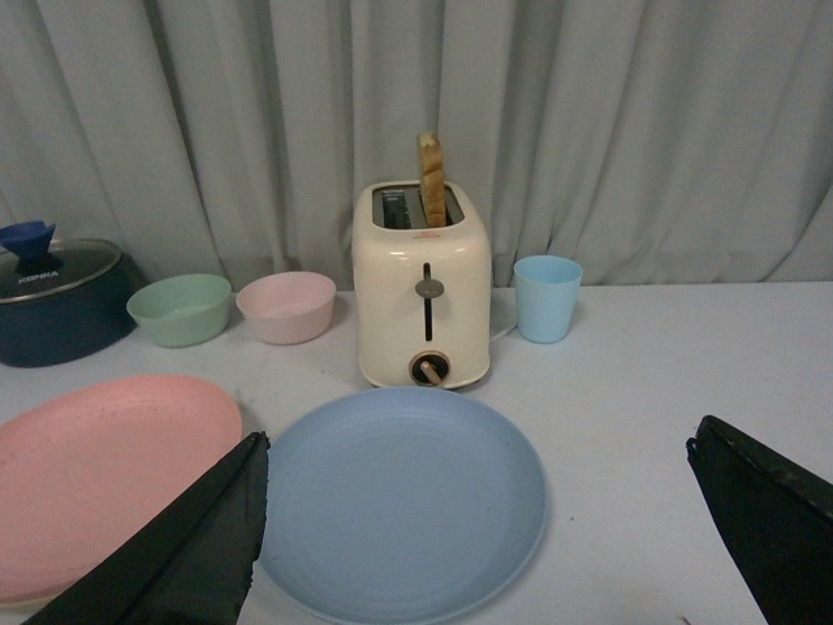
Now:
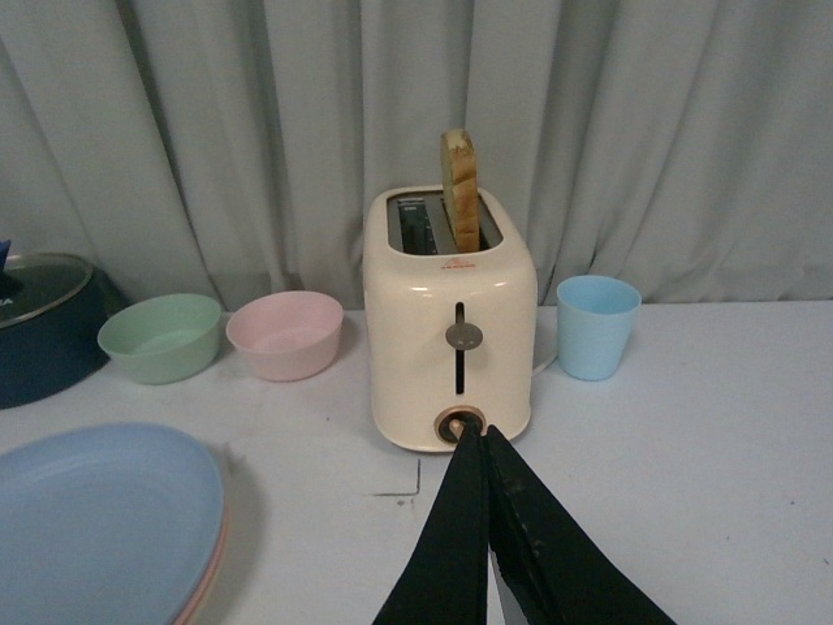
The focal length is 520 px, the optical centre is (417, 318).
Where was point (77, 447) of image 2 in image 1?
[116, 388]
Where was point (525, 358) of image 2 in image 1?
[482, 312]
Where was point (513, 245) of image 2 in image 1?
[472, 221]
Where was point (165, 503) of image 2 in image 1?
[191, 429]
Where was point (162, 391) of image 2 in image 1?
[181, 353]
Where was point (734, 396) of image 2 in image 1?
[662, 354]
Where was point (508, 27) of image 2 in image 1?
[470, 51]
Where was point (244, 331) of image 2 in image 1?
[251, 302]
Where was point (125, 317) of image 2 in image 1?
[149, 291]
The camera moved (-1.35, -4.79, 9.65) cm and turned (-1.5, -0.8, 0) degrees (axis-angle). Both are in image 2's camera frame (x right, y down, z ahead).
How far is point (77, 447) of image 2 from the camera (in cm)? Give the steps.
In image 1: (116, 388)
Lens distortion: small
Corrected for the turn = (116, 388) rotated by (1.5, 0.8, 0) degrees = (127, 374)
Disparity in y = 374 - 447 = -73 px
Pixels from centre = 374 - 318 = 56 px
Depth = (focal length * move down - pixels from centre * move ahead) / disparity = (520 * (-4.79) - 56 * 9.65) / (-73) = (-2490.8 - 540.4) / (-73) = -3031.2 / (-73) = 41.5 cm
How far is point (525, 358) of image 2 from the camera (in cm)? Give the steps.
In image 1: (482, 312)
Lens distortion: small
Corrected for the turn = (482, 312) rotated by (1.5, 0.8, 0) degrees = (489, 298)
Disparity in y = 298 - 358 = -60 px
Pixels from centre = 298 - 318 = -20 px
Depth = (focal length * move down - pixels from centre * move ahead) / disparity = (520 * (-4.79) - (-20) * 9.65) / (-60) = (-2490.8 - (-193)) / (-60) = -2297.8 / (-60) = 38.3 cm
